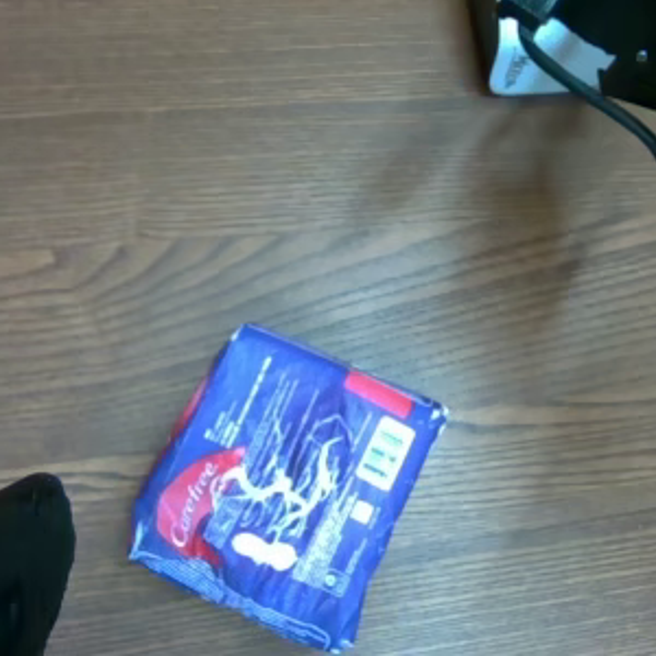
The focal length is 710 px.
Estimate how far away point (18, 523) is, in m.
0.083
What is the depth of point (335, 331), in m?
0.430
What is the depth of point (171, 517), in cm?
33.3
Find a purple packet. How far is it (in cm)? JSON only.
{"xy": [276, 493], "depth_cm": 33.9}
